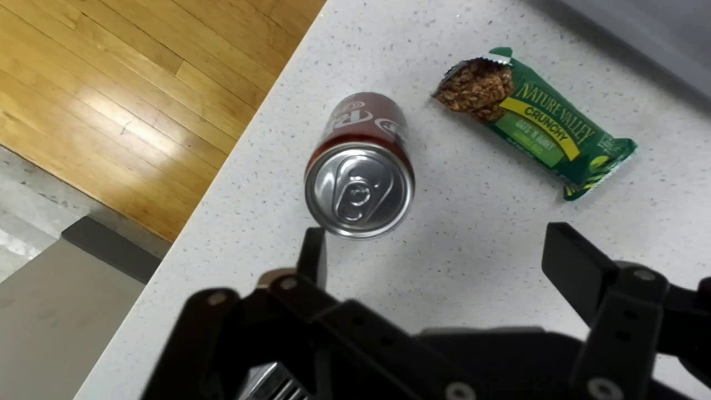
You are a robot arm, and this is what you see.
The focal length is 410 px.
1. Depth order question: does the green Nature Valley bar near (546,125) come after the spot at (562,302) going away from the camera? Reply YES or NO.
NO
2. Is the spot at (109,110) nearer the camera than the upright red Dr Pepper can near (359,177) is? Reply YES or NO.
NO
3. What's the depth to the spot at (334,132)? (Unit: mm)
205 mm
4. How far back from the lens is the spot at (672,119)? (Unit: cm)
27.6 cm
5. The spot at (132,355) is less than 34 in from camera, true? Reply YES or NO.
YES
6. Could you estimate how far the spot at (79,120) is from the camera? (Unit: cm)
122.1 cm
